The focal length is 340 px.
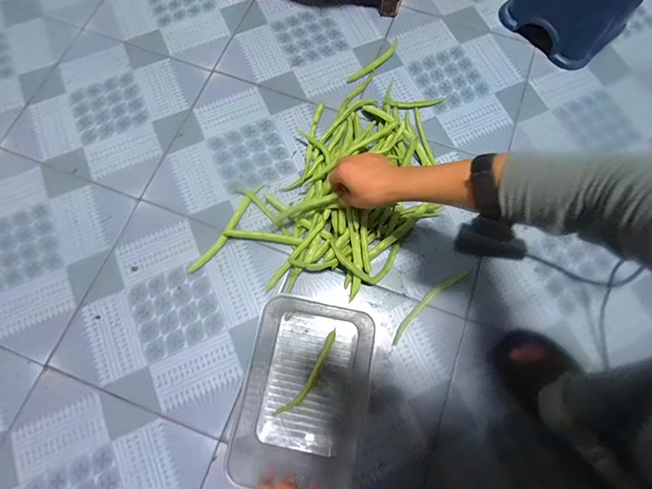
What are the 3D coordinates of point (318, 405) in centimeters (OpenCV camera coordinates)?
(-1.1, 24.8, 51.5)

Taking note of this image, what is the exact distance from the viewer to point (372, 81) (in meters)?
0.675

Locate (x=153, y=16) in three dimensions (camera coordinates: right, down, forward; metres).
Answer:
(-0.370, -0.488, 0.718)

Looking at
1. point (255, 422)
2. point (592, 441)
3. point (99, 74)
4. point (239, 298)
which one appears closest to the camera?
point (592, 441)

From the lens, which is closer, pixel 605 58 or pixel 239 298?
pixel 239 298

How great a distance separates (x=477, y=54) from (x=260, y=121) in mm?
473

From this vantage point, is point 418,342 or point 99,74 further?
point 99,74

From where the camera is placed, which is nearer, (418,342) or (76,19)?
(418,342)

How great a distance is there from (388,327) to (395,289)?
64 mm

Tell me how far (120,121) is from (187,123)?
0.417 ft

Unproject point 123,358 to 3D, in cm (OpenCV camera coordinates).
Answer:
(-32.1, 18.0, 53.1)

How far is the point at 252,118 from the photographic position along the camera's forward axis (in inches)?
25.52

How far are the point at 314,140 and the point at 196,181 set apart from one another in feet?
0.747

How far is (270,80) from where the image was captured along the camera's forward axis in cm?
67.3

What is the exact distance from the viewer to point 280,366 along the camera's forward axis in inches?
20.86

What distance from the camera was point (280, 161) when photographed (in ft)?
2.059

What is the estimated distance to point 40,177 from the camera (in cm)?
61.3

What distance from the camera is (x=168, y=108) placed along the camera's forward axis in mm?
655

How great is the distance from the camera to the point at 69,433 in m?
0.502

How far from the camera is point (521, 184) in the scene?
31.3cm

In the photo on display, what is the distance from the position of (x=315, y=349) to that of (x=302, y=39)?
623 millimetres

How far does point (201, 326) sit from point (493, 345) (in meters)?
0.475

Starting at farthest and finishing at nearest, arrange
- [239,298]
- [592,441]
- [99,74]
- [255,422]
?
[99,74] > [239,298] > [255,422] > [592,441]
